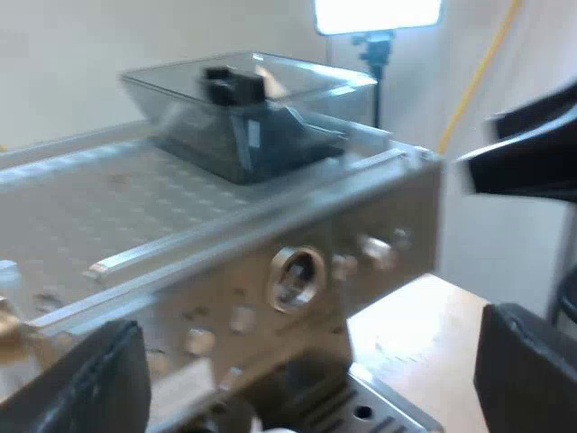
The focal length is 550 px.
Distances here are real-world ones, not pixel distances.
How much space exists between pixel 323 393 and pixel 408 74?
104.9cm

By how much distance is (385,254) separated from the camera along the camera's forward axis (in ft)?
1.275

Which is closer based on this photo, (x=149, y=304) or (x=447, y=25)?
(x=149, y=304)

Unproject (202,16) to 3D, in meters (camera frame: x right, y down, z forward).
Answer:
(-0.193, -0.441, 1.137)

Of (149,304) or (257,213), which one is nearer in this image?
(149,304)

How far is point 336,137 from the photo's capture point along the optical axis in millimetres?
412

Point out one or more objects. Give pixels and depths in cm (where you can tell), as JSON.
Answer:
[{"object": "light wooden table", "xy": [424, 334], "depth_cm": 73.4}, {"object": "pale wall", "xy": [72, 63], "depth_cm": 102.0}, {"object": "bright lamp", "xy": [379, 13]}]

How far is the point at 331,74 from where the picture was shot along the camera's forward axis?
0.410m

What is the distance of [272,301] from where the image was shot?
1.101 feet

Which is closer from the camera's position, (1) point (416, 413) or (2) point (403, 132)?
(1) point (416, 413)

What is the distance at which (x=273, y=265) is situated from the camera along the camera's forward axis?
1.071 ft

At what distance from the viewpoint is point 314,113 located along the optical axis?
0.384 metres

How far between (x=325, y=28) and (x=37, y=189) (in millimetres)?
923

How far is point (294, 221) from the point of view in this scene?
32.9 cm

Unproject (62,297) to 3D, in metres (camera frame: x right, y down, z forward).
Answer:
(-0.110, 0.032, 0.260)

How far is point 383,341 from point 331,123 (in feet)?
1.327

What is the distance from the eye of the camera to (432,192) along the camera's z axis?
0.407 metres

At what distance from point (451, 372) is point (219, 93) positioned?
0.450 m
